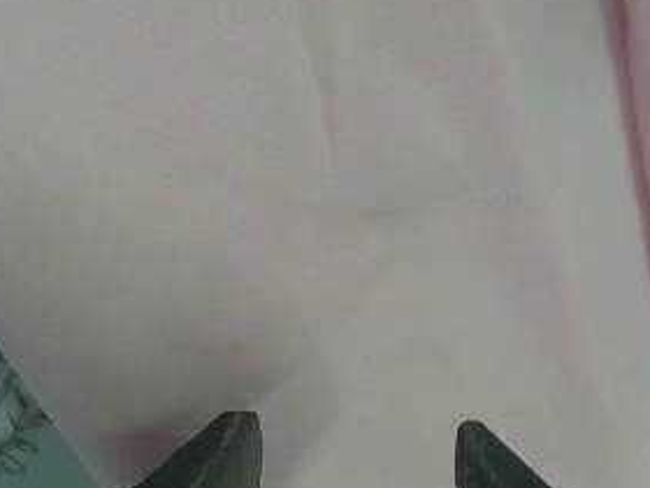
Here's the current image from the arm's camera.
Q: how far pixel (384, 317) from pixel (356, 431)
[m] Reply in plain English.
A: The distance of pixel (384, 317) from pixel (356, 431) is about 0.024 m.
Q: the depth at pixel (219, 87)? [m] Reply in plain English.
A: Looking through the camera, pixel (219, 87) is about 0.146 m away.
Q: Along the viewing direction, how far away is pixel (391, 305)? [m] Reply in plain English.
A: From the lens, pixel (391, 305) is about 0.179 m away.
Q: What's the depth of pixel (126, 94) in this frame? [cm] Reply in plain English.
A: Pixel (126, 94) sits 13.6 cm from the camera.
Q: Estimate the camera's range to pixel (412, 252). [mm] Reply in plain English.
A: The camera sees pixel (412, 252) at a depth of 179 mm.
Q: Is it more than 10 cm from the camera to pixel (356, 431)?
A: yep
